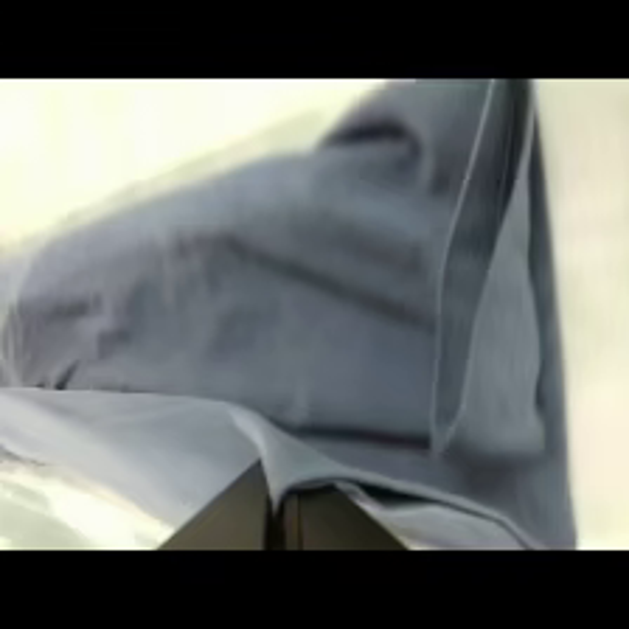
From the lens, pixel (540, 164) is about 8.8 in away.
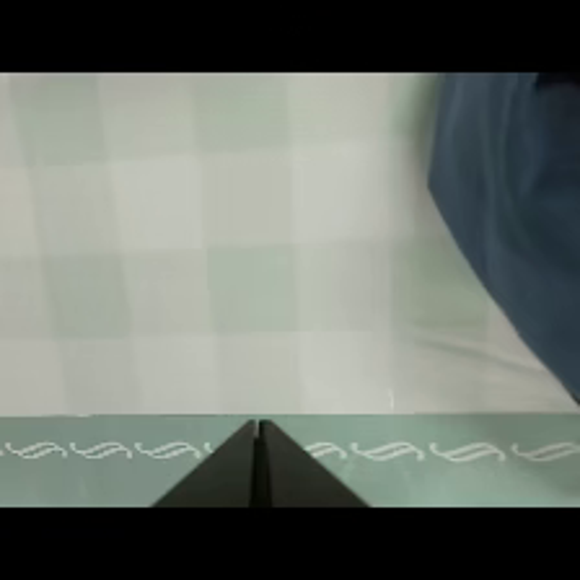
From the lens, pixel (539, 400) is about 10.6 in away.
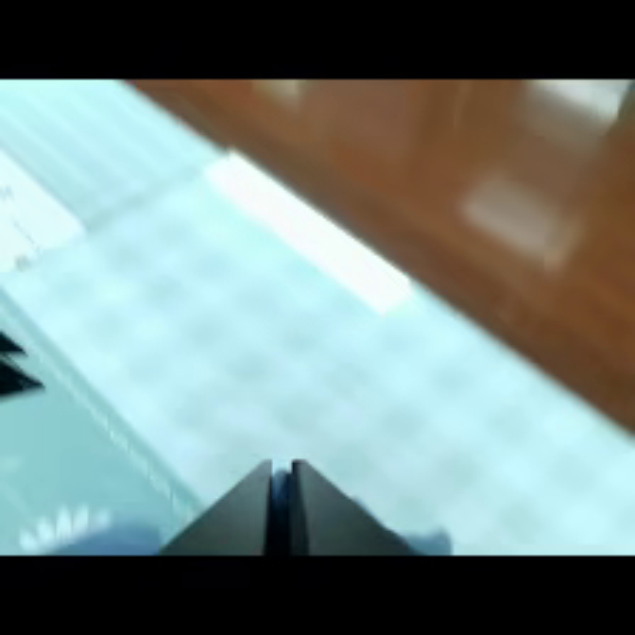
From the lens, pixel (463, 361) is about 27.9 in away.
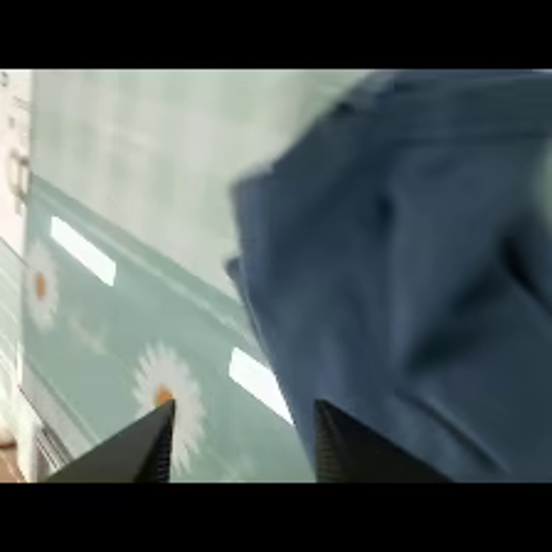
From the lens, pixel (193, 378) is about 18.7 in away.
